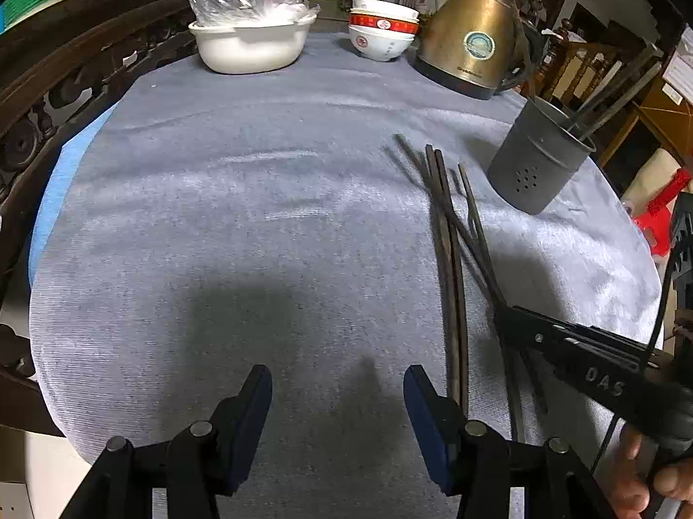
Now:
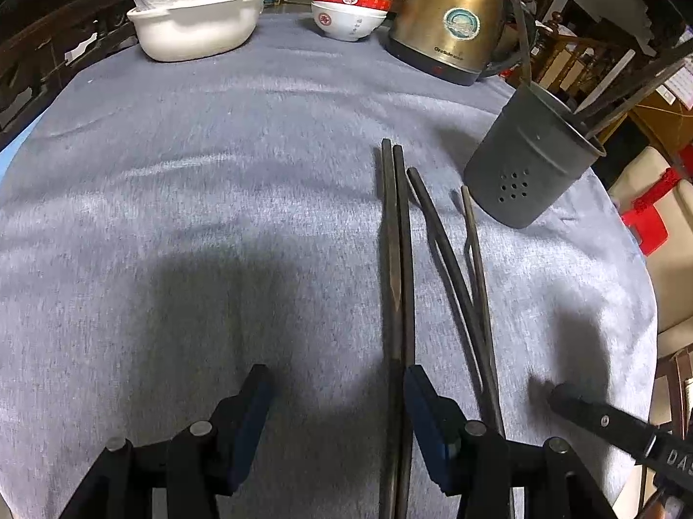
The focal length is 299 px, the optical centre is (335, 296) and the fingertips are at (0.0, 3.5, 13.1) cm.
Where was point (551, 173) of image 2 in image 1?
[554, 168]
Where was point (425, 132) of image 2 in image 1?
[456, 141]
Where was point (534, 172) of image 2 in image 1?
[541, 168]
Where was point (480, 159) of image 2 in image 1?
[500, 160]
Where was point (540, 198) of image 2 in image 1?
[548, 188]
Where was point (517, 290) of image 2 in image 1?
[533, 259]
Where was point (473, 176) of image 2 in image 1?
[495, 173]
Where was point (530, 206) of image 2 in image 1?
[540, 195]
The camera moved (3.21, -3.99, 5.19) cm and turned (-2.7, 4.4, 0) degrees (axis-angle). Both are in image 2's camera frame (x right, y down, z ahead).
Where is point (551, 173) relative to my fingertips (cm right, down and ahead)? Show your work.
Same point in image 1: (554, 168)
Lens distortion: too large to triangulate
Estimated depth ≈ 14.8 cm
Right of the camera ≈ 14.4 cm
Down from the camera ≈ -8.2 cm
Offset = (right, down, depth) - fingertips = (14.4, -8.2, 14.8) - (0.0, 3.5, 13.1) = (14.4, -11.7, 1.7) cm
Is that point where the fingertips would close? no
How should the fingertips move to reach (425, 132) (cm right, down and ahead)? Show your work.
Same point in image 1: (456, 141)
Lens distortion: too large to triangulate
Estimated depth ≈ 23.5 cm
Right of the camera ≈ 8.2 cm
Down from the camera ≈ -15.0 cm
Offset = (right, down, depth) - fingertips = (8.2, -15.0, 23.5) - (0.0, 3.5, 13.1) = (8.2, -18.5, 10.4) cm
Is that point where the fingertips would close? no
